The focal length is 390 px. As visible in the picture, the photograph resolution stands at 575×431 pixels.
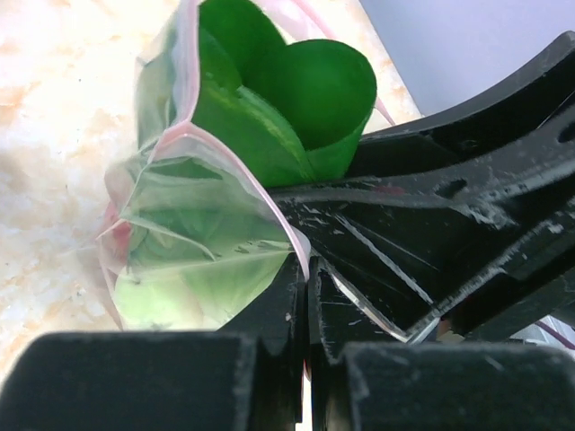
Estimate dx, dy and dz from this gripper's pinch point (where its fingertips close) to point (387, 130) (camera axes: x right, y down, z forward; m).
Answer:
(0.035, -0.055, 0.011)

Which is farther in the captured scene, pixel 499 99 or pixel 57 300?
pixel 57 300

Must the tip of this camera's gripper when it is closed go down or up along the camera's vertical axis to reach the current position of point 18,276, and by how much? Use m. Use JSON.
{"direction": "down", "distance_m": 0.033}

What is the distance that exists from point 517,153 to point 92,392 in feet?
0.360

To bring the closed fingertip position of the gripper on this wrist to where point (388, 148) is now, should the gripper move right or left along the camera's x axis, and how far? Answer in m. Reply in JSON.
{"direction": "right", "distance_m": 0.034}

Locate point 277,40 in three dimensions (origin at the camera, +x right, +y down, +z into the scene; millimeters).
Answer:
(-4, -66, 146)

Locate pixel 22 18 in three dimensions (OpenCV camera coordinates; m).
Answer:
(-0.263, -0.196, 0.394)

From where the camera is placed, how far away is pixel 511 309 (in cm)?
11.8

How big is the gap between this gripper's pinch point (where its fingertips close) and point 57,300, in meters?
0.298

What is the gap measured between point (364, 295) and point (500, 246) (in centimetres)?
5.6

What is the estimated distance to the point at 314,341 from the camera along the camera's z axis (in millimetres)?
72

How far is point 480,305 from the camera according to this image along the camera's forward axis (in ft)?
0.423

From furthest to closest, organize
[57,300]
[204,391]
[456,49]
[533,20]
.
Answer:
1. [456,49]
2. [533,20]
3. [57,300]
4. [204,391]

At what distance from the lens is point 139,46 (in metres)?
0.445

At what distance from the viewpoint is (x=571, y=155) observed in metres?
0.088

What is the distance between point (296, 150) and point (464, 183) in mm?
55

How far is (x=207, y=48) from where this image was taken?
0.435 ft

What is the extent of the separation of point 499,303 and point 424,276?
0.082 ft

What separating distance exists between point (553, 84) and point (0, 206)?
0.409 metres

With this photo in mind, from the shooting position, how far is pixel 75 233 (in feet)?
1.218

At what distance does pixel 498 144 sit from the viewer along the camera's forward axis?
5.54 inches

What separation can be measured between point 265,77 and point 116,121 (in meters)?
0.319

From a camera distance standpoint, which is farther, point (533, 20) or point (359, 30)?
point (359, 30)

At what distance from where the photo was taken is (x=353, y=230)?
13.6 cm

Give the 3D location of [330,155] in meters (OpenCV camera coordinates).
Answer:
(0.015, -0.021, 0.138)

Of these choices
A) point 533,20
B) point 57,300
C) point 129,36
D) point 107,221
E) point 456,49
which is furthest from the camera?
point 456,49

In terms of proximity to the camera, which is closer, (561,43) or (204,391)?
(204,391)
